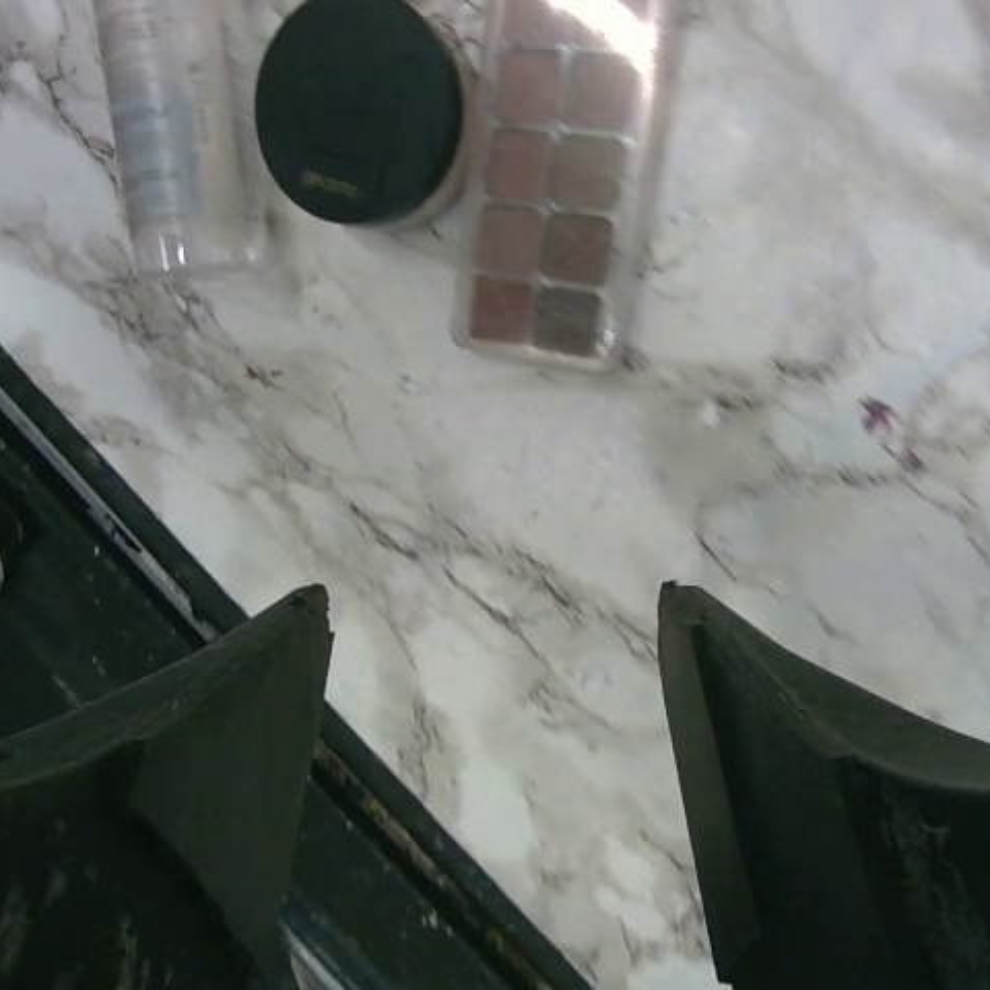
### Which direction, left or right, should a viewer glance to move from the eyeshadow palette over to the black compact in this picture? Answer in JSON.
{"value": "left"}

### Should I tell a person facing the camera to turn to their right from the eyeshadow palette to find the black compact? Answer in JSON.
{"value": "yes"}

